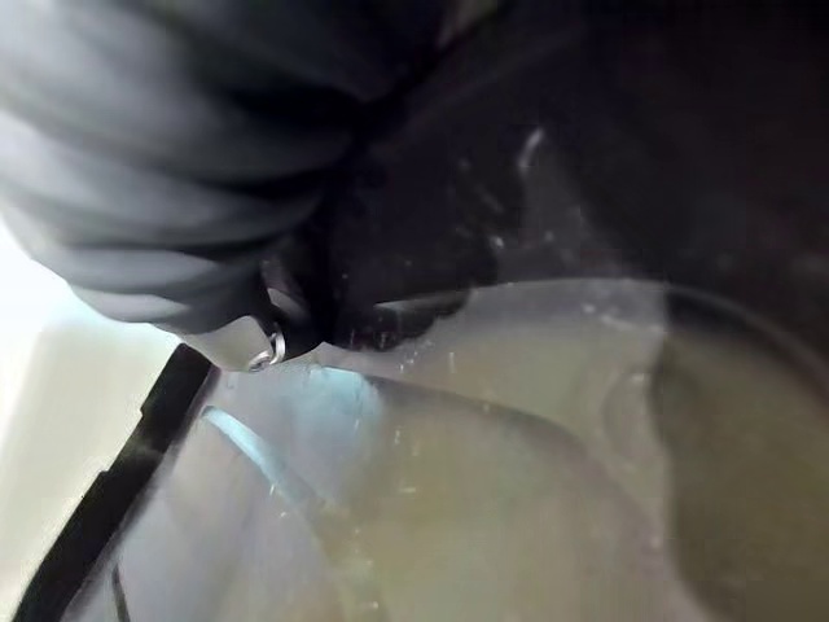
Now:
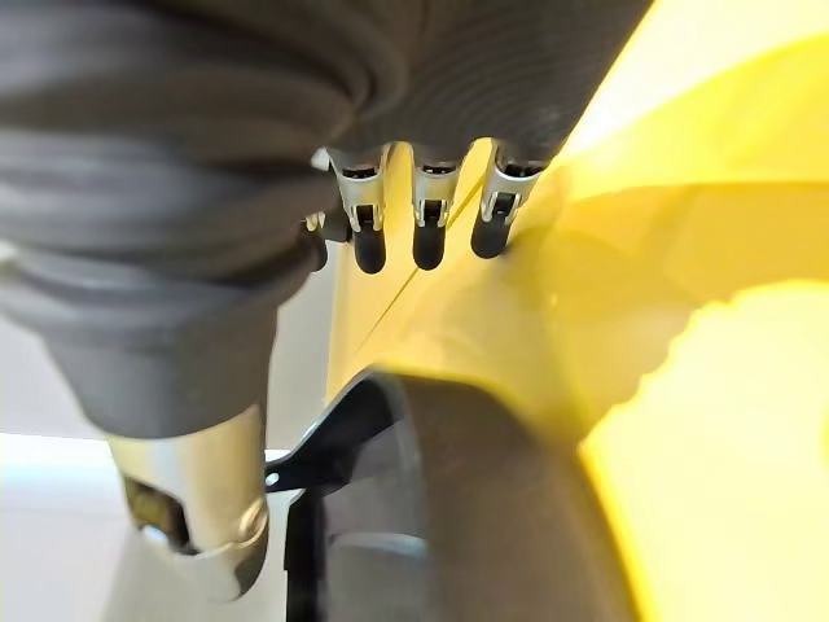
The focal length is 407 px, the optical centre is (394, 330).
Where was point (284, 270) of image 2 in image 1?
on the gripper
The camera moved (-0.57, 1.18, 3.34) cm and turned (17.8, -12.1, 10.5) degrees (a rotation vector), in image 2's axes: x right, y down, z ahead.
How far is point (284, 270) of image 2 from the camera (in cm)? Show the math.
Match in image 1: it moves with the camera, so can't triangulate
Estimated depth: about 6.1 cm
